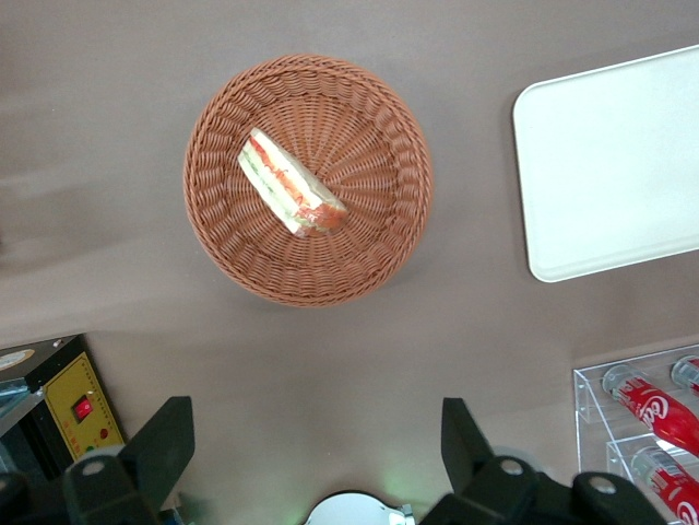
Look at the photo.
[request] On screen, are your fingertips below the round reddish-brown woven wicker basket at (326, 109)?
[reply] Yes.
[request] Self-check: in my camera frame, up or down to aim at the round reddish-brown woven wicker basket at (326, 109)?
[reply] Up, toward the round reddish-brown woven wicker basket at (326, 109).
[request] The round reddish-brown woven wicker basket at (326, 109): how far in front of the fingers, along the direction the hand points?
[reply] Around 384mm to go.
